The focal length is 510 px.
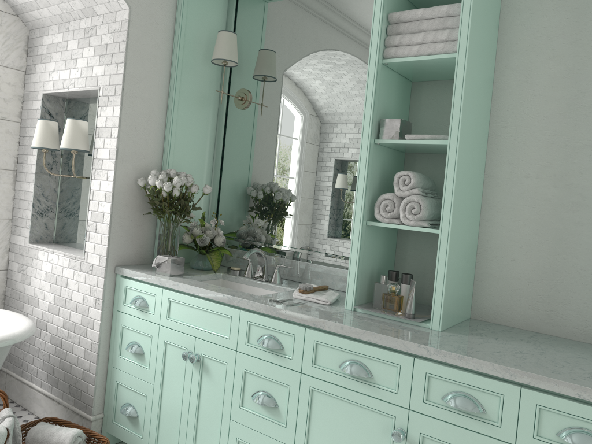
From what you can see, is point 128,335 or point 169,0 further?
point 169,0

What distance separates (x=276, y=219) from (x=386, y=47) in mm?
1357

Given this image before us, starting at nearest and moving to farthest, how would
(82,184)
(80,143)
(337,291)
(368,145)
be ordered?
(368,145) < (337,291) < (80,143) < (82,184)

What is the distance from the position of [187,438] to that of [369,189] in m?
1.67

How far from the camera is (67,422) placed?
2.97m

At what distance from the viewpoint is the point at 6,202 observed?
150 inches

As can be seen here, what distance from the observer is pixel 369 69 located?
2572 millimetres

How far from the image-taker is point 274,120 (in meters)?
3.47

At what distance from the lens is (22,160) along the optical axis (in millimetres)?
3813

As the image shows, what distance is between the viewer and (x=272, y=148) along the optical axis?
3.47 metres

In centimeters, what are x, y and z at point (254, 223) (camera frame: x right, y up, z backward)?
(-28, -16, -352)

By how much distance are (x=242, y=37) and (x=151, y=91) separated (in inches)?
31.4

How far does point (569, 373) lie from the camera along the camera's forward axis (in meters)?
1.85

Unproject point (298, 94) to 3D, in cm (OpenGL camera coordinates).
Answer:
(1, 70, -336)

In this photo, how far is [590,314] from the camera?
92.4 inches

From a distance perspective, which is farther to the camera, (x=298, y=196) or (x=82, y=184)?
(x=82, y=184)

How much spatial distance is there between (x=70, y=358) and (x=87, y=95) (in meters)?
1.78

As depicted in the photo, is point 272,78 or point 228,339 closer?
point 228,339

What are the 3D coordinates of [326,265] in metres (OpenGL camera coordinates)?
(0.19, -0.40, -3.16)

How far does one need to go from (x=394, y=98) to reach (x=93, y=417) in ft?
8.63

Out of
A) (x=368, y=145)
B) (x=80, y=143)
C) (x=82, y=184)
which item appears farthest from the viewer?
(x=82, y=184)

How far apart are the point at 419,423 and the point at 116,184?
220 cm

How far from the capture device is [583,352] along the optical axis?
85.5 inches
